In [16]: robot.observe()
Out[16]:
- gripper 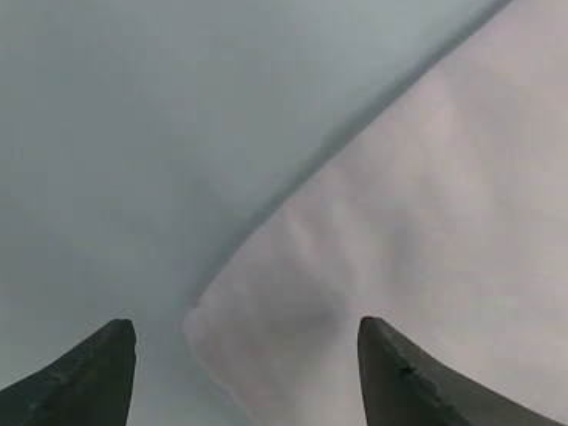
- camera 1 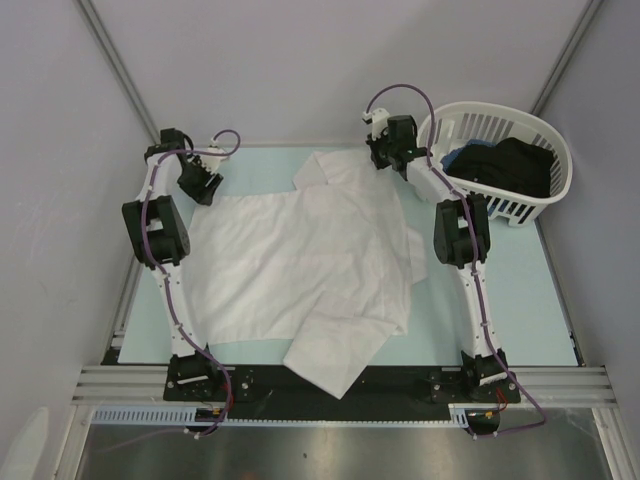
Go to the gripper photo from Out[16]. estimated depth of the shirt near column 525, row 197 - 5.9 inches
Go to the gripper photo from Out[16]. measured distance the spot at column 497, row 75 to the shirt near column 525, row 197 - 1.2 inches
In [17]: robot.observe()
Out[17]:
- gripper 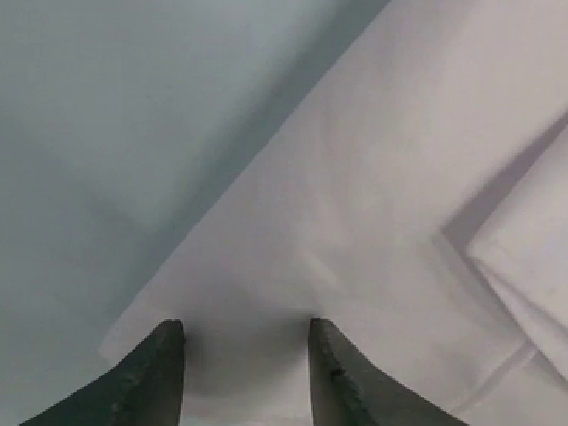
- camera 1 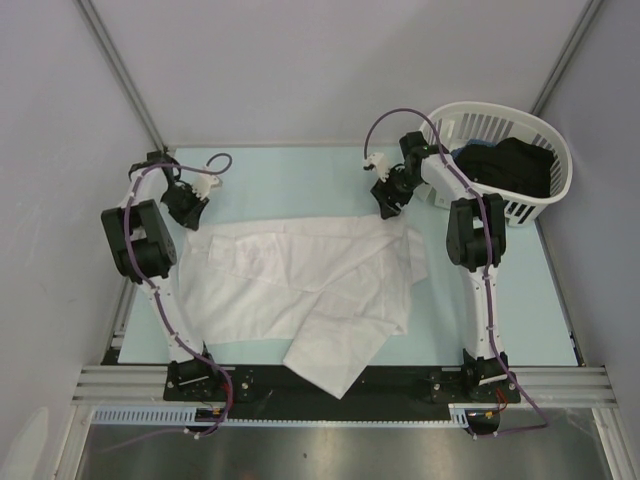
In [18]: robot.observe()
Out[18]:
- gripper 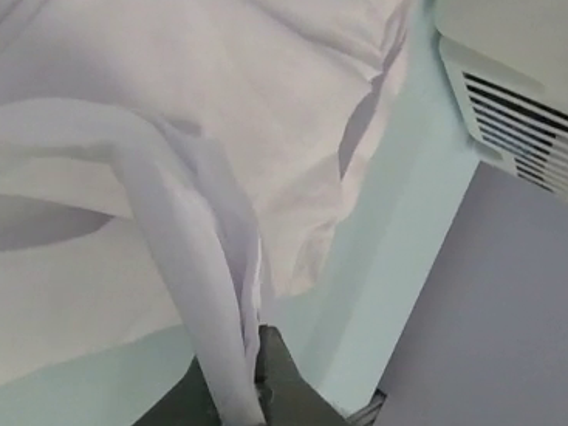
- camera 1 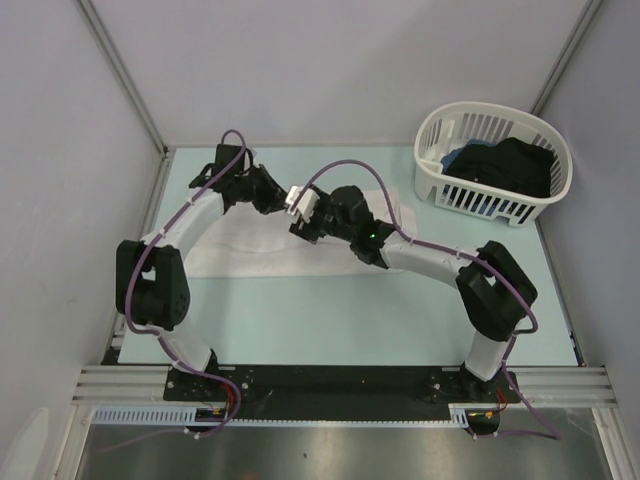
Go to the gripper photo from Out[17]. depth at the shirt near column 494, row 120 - 5.6 inches
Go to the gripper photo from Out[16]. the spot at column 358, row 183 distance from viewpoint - 5.9 inches
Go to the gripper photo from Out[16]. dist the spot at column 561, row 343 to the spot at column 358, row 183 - 2.8 inches
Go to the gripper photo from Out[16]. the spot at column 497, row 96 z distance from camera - 5.6 inches
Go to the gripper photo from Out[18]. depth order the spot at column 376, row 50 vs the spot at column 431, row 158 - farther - The spot at column 431, row 158
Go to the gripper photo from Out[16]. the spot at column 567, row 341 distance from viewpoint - 6.3 inches
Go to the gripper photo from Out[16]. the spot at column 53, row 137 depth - 5.9 inches
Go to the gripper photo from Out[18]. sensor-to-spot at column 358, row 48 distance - 15.2 inches
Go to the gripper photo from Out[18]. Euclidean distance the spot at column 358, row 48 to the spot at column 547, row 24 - 5.3 inches
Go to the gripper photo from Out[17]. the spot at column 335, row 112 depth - 5.4 inches
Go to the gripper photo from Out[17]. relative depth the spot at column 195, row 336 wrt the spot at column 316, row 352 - 0.9 inches
